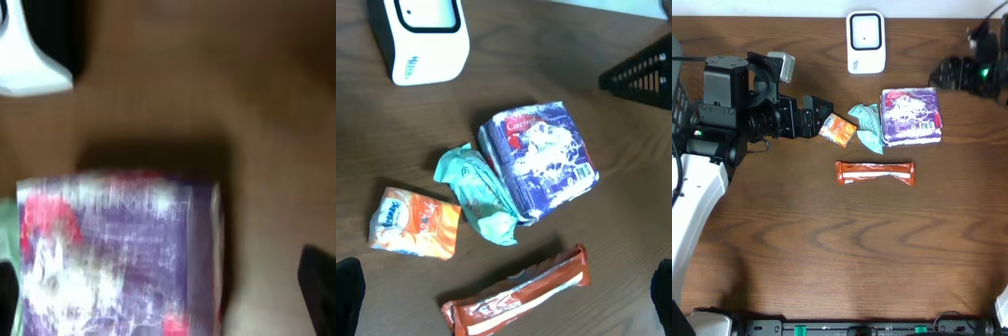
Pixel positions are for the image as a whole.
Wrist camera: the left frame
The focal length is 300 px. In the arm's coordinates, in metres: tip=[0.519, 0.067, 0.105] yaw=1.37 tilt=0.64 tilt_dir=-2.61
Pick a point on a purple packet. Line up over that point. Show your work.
Purple packet: pixel (118, 252)
Spot straight below the gripper: (214, 233)
Gap right in the picture ≈ -0.042 m
Gap up in the picture ≈ -0.008 m
Picture right, in the arm's axes = (cos(yaw), sin(yaw)) = (cos(1.37), sin(1.37)) = (0.199, 0.980)
Picture up, in the arm's axes = (-sin(yaw), cos(yaw)) = (-0.980, 0.199)
Move = gap right × picture right + gap up × picture up = -0.042 × (0.199, 0.980) + (-0.008) × (-0.980, 0.199) = (-0.001, -0.043) m
Target = tip + move = (0.519, 0.067) + (-0.001, -0.043) = (0.518, 0.024) m
Length of the move = √((-0.001)² + (-0.043)²) = 0.043 m
Lined up before moving (within 0.02 m)? 0.043 ≥ 0.02, so no
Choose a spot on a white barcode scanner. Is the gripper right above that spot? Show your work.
White barcode scanner: pixel (3, 42)
Spot straight below the gripper: (214, 233)
Gap right in the picture ≈ -0.125 m
Gap up in the picture ≈ 0.117 m
Picture right, in the arm's axes = (cos(yaw), sin(yaw)) = (cos(1.37), sin(1.37)) = (0.199, 0.980)
Picture up, in the arm's axes = (-sin(yaw), cos(yaw)) = (-0.980, 0.199)
Move = gap right × picture right + gap up × picture up = -0.125 × (0.199, 0.980) + 0.117 × (-0.980, 0.199) = (-0.140, -0.099) m
Target = tip + move = (0.519, 0.067) + (-0.140, -0.099) = (0.379, -0.032) m
Length of the move = √((-0.140)² + (-0.099)²) = 0.171 m
Lined up (within 0.02 m)? 0.171 ≥ 0.02, so no
